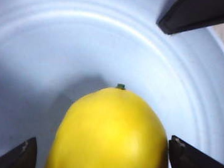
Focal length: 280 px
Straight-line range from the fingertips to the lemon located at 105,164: 1 in.
